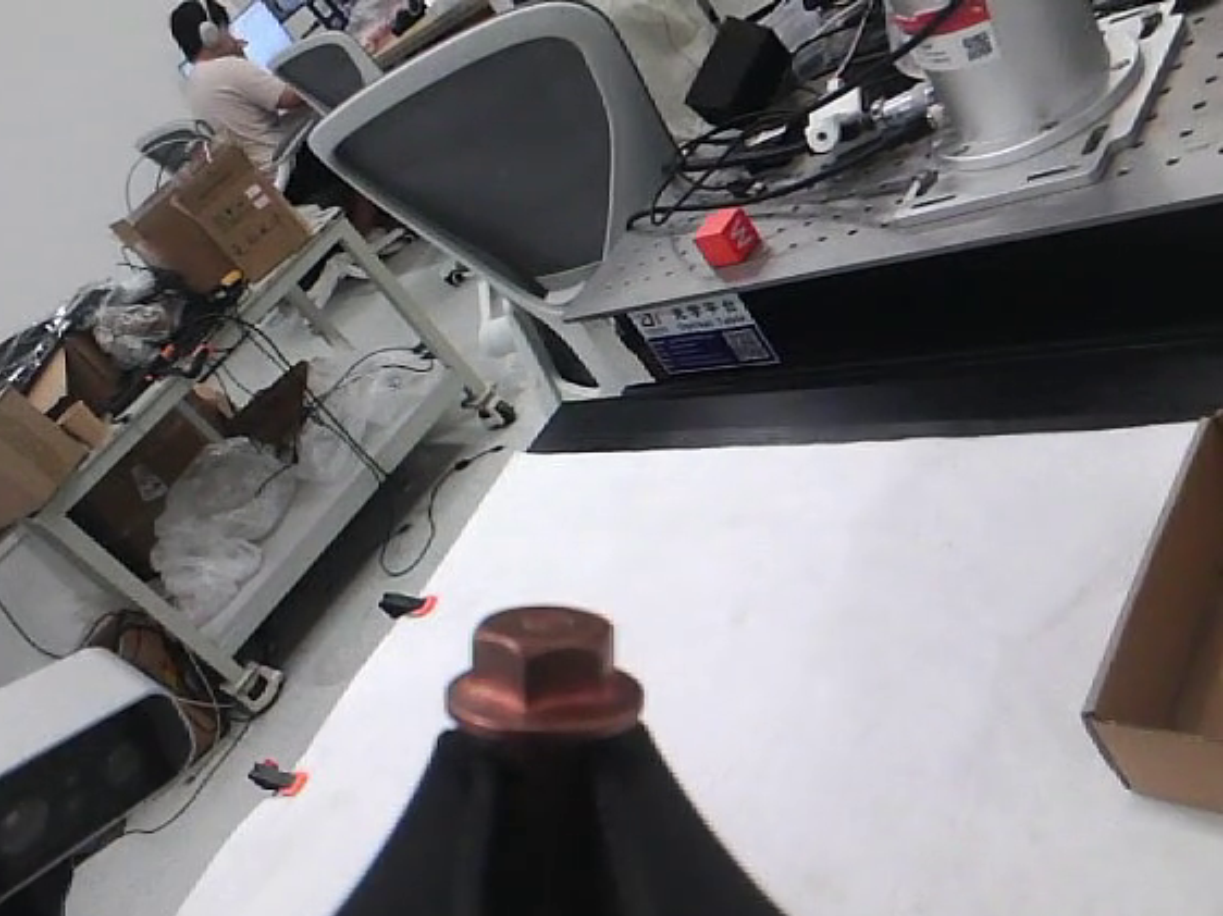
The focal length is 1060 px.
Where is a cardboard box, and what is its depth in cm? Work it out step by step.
Pixel: (225, 207)
Edge pixels: (169, 266), (272, 186)
Size in pixels = √((272 − 169)² + (266 − 186)²) = 130 px
True size ≈ 26.2 cm
Distance from the camera = focal length × true size ÷ size in pixels = 1060 × 26.2 ÷ 130 = 213.6 cm
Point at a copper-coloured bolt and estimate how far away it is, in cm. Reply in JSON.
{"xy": [542, 679], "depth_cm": 10.0}
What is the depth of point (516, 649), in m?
0.100
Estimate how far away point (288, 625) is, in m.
2.314
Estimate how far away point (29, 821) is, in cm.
18.7
